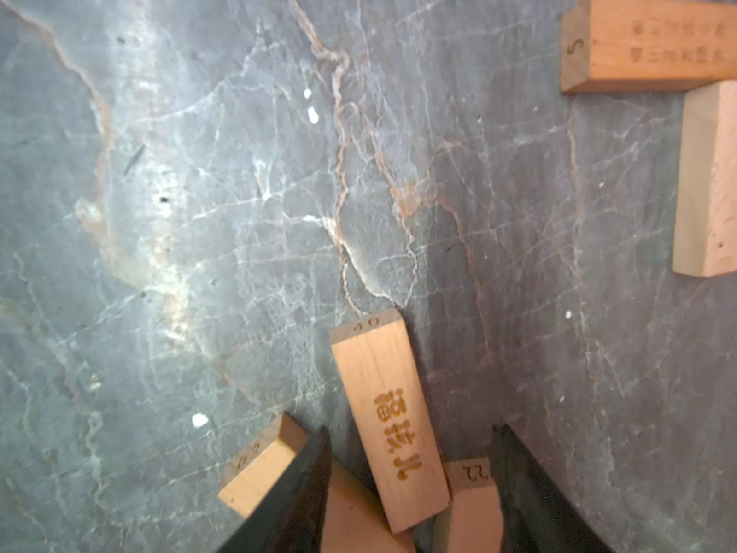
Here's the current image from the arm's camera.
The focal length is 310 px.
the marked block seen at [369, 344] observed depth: 104 millimeters
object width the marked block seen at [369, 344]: 24 millimeters
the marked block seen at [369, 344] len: 74 millimeters
